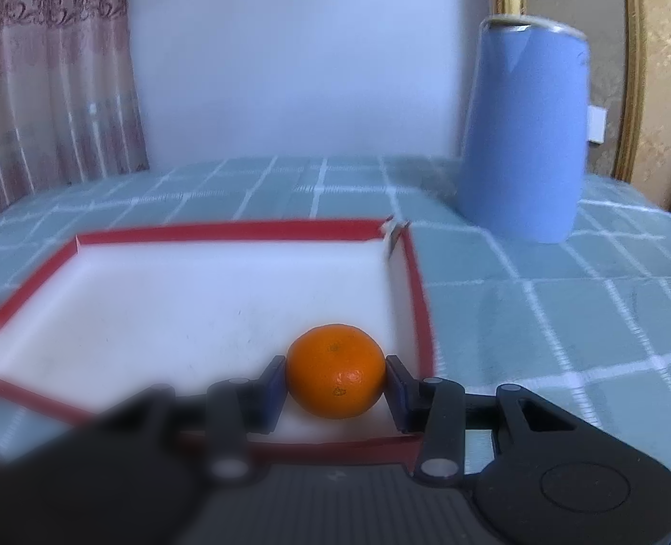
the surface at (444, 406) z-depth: 8.0 cm
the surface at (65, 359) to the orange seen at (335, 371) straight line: 21.2 cm
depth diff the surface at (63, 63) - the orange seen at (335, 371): 67.5 cm
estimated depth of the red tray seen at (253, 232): 29.0 cm
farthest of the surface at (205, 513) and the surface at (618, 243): The surface at (618, 243)
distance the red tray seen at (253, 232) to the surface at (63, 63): 120.6 cm
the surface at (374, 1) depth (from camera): 75.3 cm
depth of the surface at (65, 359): 19.8 cm
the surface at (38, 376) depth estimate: 18.3 cm
